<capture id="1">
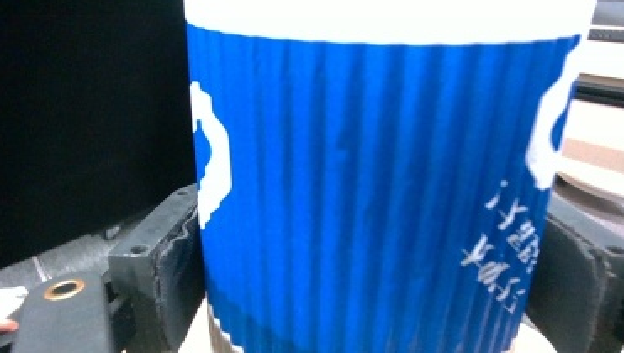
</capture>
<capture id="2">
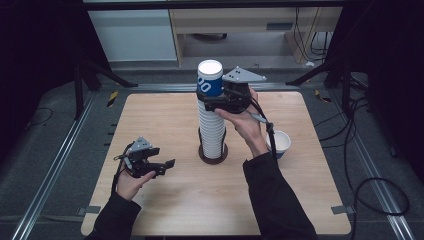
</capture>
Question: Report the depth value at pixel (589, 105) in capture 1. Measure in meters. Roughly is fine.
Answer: 1.16

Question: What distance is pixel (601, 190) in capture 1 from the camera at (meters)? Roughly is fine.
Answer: 1.60

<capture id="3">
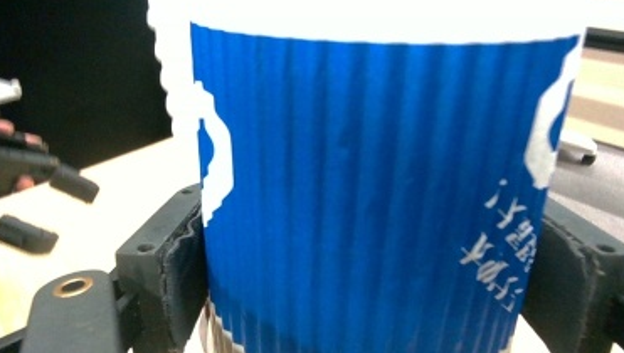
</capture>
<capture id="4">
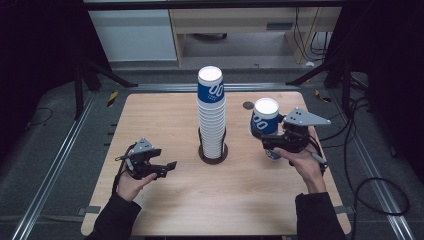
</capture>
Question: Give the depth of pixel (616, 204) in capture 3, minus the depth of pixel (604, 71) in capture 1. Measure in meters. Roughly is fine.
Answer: 0.39

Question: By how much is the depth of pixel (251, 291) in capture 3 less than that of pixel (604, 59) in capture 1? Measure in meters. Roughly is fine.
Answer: 0.99

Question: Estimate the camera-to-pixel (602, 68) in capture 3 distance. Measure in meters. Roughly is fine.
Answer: 1.16

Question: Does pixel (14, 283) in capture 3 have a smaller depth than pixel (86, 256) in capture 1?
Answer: yes

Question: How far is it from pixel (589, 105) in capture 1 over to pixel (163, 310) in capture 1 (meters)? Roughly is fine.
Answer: 1.46

